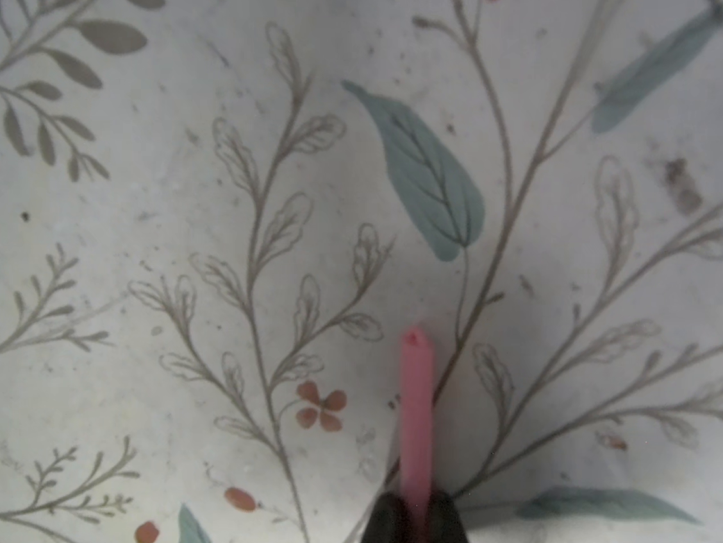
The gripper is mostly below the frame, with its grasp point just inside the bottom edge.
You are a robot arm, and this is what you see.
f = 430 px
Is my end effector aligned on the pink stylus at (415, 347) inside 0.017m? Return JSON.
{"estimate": false}
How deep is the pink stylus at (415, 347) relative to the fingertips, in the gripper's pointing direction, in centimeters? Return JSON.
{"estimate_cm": 0.8}
